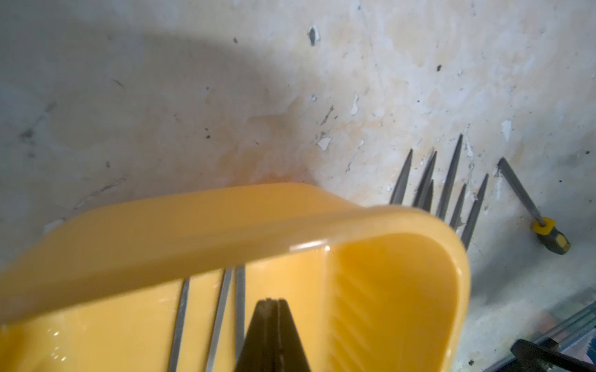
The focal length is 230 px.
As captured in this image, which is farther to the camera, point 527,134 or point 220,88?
point 527,134

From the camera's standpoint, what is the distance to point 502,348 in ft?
1.078

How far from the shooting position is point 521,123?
0.195 meters

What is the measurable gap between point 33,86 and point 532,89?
293 mm

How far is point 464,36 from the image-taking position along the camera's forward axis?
0.144 meters

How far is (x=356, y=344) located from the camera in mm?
135

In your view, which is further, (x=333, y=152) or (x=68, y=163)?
(x=333, y=152)

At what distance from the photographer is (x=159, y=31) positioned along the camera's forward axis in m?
0.079

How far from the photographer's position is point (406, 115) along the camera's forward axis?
142 mm

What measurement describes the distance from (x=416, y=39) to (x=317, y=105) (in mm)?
68

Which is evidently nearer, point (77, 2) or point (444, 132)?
point (77, 2)

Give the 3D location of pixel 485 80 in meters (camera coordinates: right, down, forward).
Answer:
(0.124, -0.066, 0.163)

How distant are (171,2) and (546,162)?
31.4cm

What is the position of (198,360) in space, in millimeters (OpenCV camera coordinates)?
(-55, 89, 123)

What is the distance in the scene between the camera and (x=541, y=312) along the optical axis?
352mm

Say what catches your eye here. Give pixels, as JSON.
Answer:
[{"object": "storage box", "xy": [206, 230]}]

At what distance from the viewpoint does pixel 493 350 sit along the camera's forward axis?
0.318 meters

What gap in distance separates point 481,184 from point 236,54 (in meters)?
0.207
